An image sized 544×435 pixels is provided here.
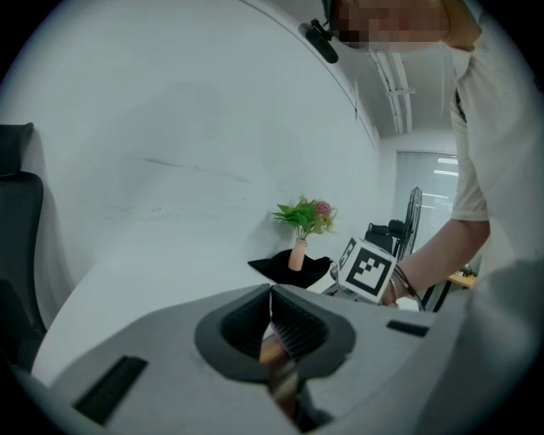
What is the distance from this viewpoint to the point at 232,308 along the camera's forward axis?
0.215 feet

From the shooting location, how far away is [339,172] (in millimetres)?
881

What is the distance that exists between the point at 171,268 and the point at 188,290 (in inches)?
4.87

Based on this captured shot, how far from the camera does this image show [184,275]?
0.33 metres

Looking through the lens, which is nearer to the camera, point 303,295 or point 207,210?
point 303,295

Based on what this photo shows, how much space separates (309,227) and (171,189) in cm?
49.5

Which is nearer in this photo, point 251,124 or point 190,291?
point 190,291

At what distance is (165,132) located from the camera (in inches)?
10.76

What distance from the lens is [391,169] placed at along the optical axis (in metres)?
1.77

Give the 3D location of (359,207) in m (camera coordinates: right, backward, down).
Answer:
(0.965, -1.291, -0.118)

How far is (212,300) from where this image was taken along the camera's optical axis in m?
0.07

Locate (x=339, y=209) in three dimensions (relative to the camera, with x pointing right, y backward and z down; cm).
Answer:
(52.9, -96.2, -6.3)

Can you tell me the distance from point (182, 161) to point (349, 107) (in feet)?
4.71

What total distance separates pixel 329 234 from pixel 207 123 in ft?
3.09

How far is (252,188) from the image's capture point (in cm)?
47.6

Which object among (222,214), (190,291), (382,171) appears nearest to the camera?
(190,291)

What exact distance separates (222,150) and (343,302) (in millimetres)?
466

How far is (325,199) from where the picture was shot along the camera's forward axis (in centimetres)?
80.0

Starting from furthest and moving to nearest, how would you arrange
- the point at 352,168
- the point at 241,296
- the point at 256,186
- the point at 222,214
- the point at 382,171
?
the point at 382,171
the point at 352,168
the point at 256,186
the point at 222,214
the point at 241,296

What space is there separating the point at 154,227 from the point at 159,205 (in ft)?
0.22

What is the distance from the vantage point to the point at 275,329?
90 millimetres

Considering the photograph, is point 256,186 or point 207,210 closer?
point 207,210

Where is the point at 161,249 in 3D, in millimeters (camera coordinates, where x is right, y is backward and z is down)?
(-328, -319, 95)
